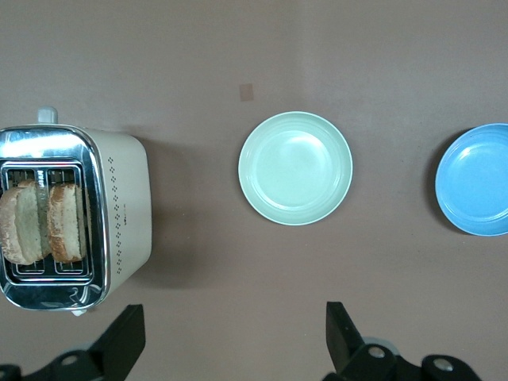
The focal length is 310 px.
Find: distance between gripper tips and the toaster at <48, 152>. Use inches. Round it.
Something like 14 inches.
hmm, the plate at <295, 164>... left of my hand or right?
Right for the plate at <295, 164>.
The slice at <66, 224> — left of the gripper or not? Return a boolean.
true
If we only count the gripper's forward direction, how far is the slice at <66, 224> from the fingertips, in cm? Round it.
Roughly 20 centimetres ahead of the tips.
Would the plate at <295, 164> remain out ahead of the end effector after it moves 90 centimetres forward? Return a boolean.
false
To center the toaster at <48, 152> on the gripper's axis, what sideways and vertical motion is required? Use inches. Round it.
Move the gripper 10 inches left and 4 inches up.
